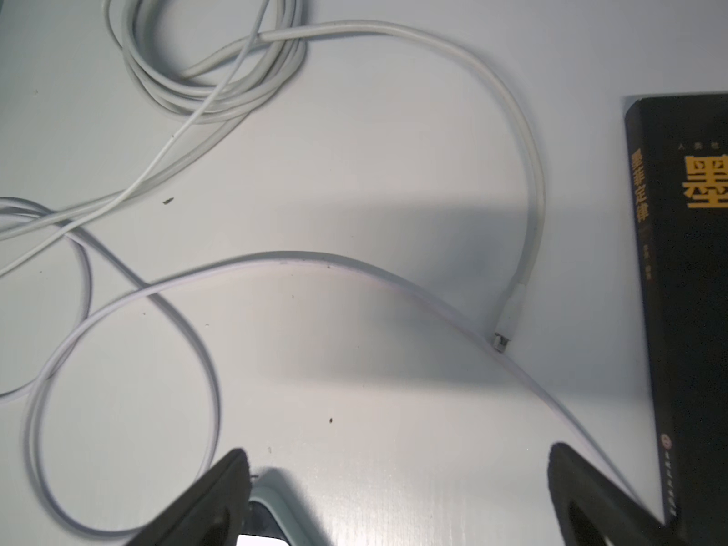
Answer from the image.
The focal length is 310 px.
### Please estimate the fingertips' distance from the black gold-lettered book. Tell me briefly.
Roughly 22.5cm.

